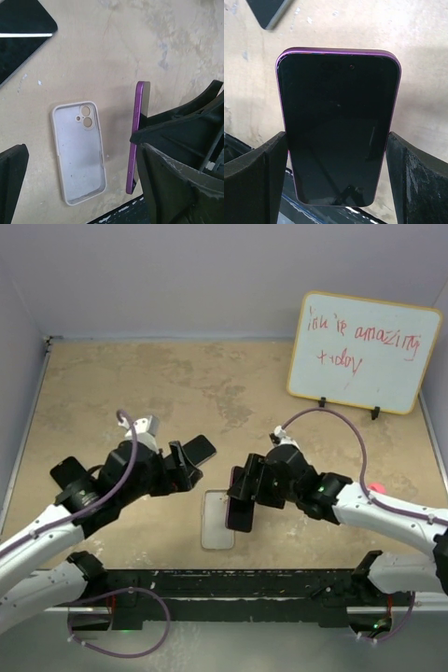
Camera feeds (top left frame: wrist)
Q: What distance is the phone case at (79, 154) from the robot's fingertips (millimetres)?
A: roughly 170 millimetres
